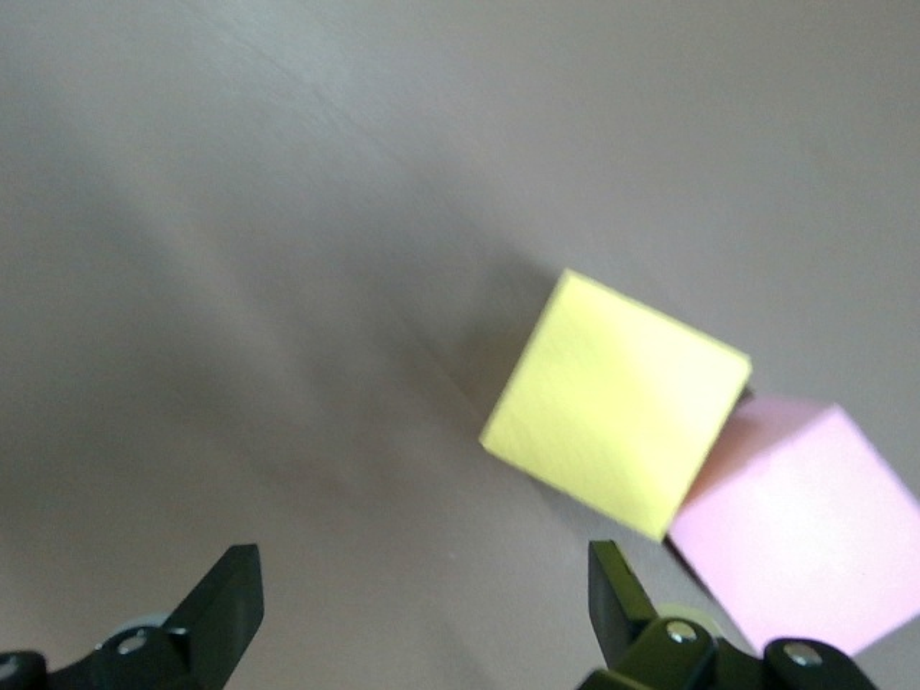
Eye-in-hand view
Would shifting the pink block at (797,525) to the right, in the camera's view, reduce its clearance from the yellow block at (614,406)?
no
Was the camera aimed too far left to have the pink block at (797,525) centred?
yes
